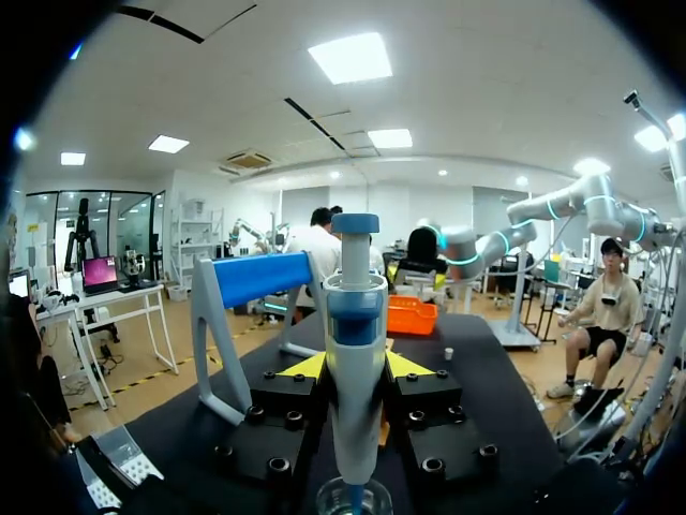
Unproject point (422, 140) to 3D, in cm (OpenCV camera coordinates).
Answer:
(106.4, -197.8, 299.7)

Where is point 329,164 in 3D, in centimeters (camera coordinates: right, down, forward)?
(-47.1, -201.9, 409.8)

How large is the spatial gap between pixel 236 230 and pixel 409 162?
321.0cm

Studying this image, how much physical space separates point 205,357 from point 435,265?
50.7 centimetres

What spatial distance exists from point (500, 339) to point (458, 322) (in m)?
1.736

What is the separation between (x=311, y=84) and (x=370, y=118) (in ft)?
3.309

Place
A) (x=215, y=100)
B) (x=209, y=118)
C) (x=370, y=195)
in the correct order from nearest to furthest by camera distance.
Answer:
1. (x=215, y=100)
2. (x=209, y=118)
3. (x=370, y=195)

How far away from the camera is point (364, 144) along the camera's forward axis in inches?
131.14

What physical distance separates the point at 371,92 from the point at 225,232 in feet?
14.719

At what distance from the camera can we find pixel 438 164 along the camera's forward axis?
3.788 m

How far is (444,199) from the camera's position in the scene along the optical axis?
5.112 metres

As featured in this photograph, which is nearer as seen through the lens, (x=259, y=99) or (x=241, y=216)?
(x=259, y=99)

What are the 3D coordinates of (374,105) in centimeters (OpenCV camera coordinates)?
(24.1, -188.6, 214.3)

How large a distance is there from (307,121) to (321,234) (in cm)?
180.1

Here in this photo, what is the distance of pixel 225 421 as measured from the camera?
278mm

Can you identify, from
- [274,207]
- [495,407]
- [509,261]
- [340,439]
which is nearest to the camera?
[340,439]

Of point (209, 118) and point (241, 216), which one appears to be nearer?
point (209, 118)

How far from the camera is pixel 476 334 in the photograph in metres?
0.678

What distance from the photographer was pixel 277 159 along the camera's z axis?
3.866 metres

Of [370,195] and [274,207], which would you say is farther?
[274,207]

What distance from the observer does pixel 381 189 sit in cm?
549.1

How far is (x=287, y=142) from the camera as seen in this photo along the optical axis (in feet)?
10.272

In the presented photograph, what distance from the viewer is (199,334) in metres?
0.274
